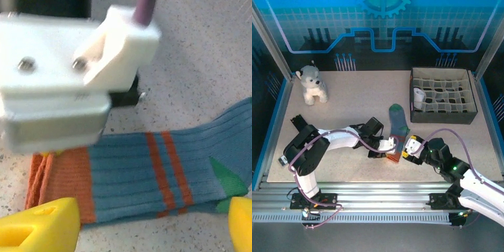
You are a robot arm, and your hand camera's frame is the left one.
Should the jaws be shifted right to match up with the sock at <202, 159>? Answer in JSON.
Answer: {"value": true}
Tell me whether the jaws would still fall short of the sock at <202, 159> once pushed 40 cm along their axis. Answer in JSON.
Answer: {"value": false}
